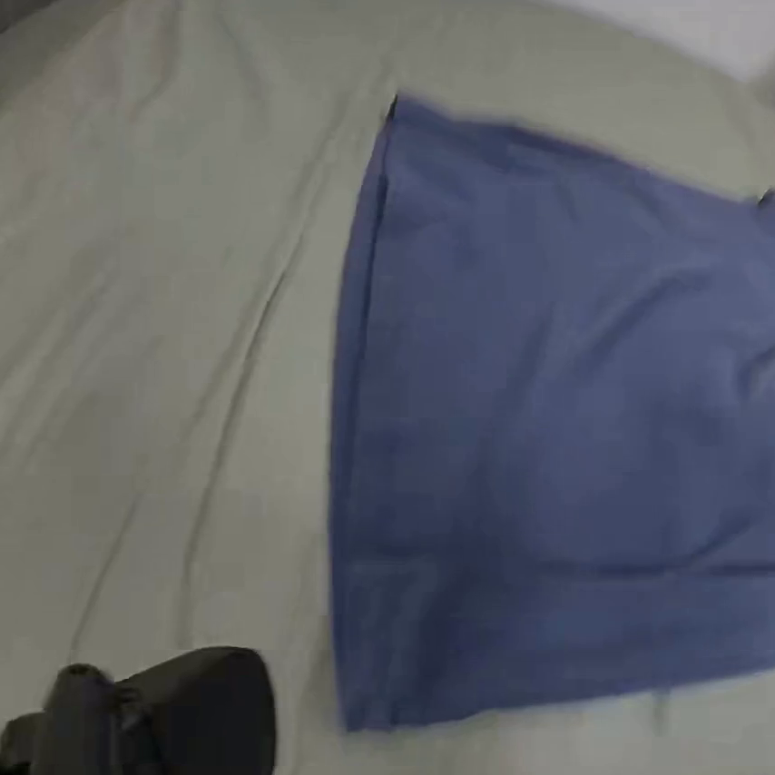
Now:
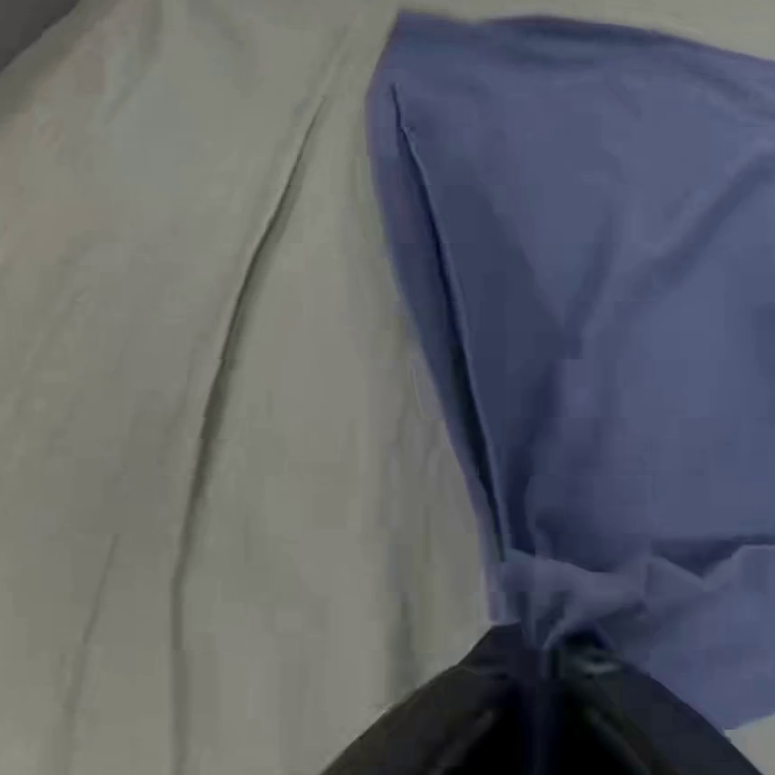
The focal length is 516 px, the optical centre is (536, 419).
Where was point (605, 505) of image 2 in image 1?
[529, 546]
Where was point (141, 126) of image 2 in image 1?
[155, 144]
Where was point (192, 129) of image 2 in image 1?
[206, 164]
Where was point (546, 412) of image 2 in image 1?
[492, 474]
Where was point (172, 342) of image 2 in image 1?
[189, 367]
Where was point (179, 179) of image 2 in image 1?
[194, 212]
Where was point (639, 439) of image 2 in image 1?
[557, 501]
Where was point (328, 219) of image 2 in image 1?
[329, 287]
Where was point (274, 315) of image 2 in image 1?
[282, 362]
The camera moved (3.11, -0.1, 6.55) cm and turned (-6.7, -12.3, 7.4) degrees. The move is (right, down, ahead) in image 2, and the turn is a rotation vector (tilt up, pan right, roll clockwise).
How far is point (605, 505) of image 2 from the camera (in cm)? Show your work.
Match in image 1: (529, 546)
Lens distortion: small
Corrected for the turn = (529, 546) rotated by (6.7, 12.3, -7.4) degrees = (653, 478)
Shift in x = 653 − 605 = 48 px
Pixels from centre = 653 − 536 = 117 px
Depth = (focal length × move right − pixels from centre × move ahead) ÷ shift = (516 × 3.11 − 117 × 6.55) ÷ 48 = (1604.76 − 766.35) ÷ 48 = 838.41 ÷ 48 = 17.5 cm
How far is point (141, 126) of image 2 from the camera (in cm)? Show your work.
Match in image 1: (155, 144)
Lens distortion: too large to triangulate
Depth ≈ 26.7 cm
